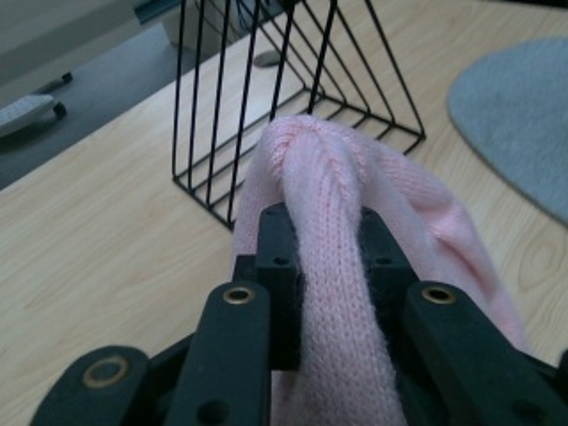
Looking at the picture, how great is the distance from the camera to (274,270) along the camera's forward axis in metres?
0.079

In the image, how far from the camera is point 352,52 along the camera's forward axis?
0.488 metres

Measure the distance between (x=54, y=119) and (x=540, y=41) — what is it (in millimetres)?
1827

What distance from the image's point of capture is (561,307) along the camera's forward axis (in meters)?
0.240

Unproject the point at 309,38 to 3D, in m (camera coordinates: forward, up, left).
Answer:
(0.535, 0.243, -0.035)

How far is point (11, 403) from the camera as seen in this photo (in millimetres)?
261

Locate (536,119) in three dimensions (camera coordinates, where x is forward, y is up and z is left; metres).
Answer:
(0.349, 0.084, -0.228)

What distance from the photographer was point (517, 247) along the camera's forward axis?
0.273 meters

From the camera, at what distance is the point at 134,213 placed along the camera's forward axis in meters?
0.363

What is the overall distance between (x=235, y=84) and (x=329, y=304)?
45.2cm

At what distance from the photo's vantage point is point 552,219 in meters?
0.282

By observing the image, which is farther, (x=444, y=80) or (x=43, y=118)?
(x=43, y=118)

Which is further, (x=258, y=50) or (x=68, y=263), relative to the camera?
(x=258, y=50)

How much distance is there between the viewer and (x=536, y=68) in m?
0.396

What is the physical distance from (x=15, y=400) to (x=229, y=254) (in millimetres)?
180

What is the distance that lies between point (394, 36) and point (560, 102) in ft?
0.711

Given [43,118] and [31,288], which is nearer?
[31,288]

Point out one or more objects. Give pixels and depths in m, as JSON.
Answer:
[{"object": "pink hat", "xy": [327, 233], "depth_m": 0.088}]
